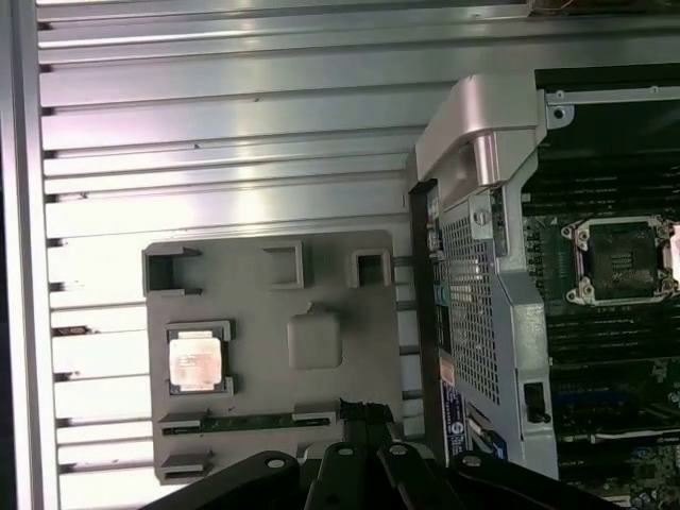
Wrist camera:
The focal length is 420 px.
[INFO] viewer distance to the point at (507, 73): 213 millimetres
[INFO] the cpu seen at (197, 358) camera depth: 350 millimetres
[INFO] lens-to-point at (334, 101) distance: 383 millimetres
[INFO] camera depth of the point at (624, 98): 217 millimetres
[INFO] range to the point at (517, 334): 208 millimetres
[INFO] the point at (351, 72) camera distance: 384 millimetres
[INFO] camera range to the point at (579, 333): 360 millimetres
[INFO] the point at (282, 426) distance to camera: 345 millimetres
